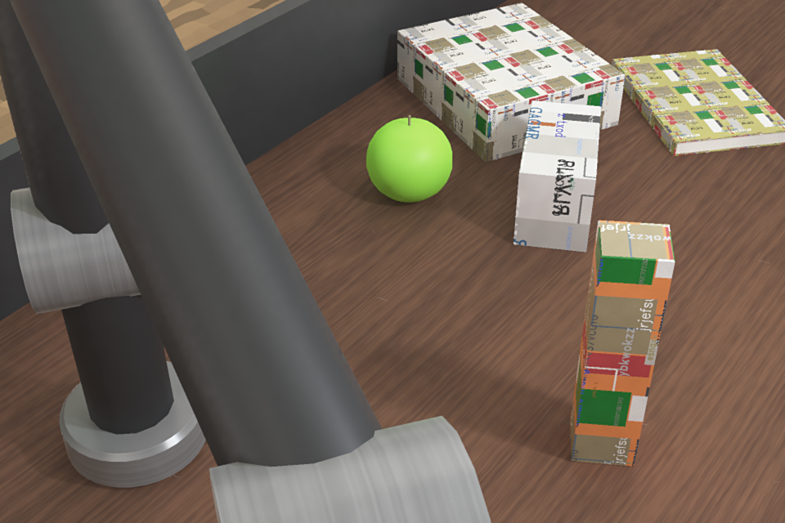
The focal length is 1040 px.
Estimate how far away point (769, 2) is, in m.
1.380
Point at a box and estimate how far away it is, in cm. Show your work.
Location: (620, 340)
Opposite edges: (582, 337), (657, 348)
Size in the image = √((657 - 582)² + (348 - 337)²) = 76 px
Real size ≈ 4.8 cm
Distance = focal length × real size / size in the image = 1040 × 4.8 / 76 = 65.7 cm
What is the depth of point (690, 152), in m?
1.084
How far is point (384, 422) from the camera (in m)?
0.787
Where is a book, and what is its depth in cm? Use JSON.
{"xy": [699, 102], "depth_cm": 113.6}
